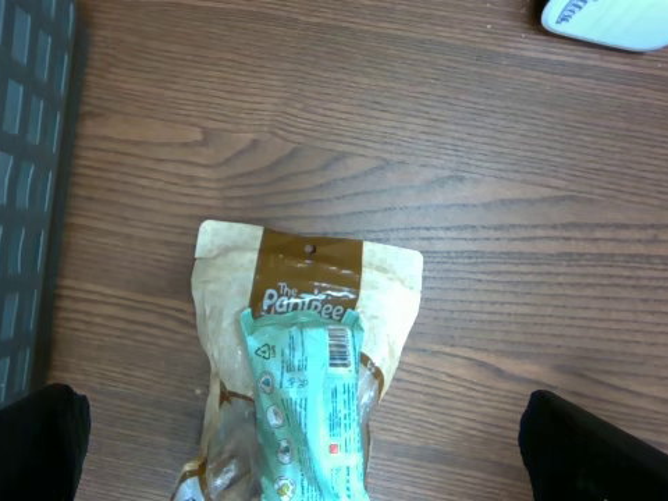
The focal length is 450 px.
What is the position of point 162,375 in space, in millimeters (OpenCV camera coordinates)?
(-121, 87, 308)

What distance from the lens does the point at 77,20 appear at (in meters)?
0.28

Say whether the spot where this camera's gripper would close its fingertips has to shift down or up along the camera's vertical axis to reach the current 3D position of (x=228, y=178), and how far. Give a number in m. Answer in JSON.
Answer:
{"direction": "up", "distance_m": 0.084}

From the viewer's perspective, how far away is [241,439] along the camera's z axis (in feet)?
0.92

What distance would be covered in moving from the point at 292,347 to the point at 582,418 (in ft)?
0.64

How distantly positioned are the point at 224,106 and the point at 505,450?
310mm

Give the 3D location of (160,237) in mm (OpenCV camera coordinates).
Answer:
(-122, -9, 309)

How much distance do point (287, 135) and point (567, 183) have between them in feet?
0.65

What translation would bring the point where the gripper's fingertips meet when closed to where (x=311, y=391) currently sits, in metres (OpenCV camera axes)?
(-0.005, 0.049, 0.169)

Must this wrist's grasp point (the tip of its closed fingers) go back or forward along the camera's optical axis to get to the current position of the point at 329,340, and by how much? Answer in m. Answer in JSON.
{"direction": "forward", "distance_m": 0.177}

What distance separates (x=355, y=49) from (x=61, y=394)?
298 mm

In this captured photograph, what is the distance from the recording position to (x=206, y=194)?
1.023 feet

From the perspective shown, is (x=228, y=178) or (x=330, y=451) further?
(x=228, y=178)

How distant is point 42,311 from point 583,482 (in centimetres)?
29.7

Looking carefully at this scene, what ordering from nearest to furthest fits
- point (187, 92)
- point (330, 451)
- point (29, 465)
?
point (29, 465) → point (330, 451) → point (187, 92)

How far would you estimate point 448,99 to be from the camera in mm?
323

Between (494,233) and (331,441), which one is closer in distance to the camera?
(331,441)

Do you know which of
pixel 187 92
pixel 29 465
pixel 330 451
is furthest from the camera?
pixel 187 92

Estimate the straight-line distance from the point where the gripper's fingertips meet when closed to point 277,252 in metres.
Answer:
0.21

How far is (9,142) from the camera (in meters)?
0.21

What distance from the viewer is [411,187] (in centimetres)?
32.0

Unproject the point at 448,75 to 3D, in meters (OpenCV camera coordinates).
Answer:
(0.080, -0.123, 0.324)

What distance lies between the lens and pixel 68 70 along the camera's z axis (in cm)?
26.9

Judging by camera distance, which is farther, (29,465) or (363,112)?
(363,112)

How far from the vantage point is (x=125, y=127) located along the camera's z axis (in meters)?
0.31

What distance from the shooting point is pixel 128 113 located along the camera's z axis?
31.0 cm

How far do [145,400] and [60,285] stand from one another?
101mm
